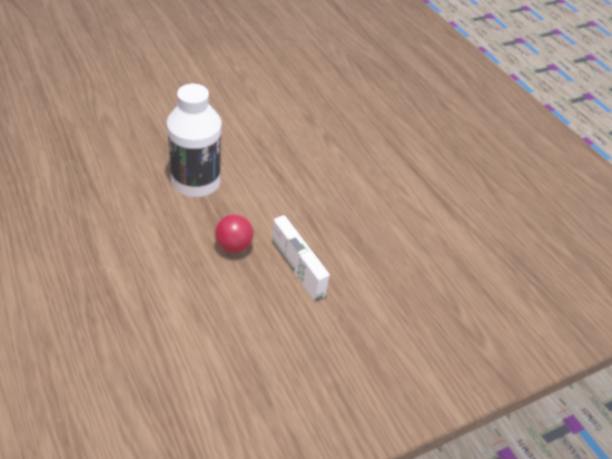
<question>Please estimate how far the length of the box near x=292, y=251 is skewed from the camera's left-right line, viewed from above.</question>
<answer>approximately 59°</answer>
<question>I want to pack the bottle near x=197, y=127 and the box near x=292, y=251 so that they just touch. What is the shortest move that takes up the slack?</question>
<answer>approximately 9.7 cm</answer>
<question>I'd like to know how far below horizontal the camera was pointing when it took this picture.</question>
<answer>approximately 47°</answer>
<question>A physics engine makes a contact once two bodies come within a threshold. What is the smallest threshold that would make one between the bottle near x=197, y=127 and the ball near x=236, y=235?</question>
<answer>approximately 6.1 cm</answer>
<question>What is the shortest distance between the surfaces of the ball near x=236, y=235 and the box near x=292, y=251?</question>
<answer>approximately 2.0 cm</answer>
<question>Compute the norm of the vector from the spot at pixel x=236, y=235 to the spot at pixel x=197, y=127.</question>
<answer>approximately 11.7 cm</answer>
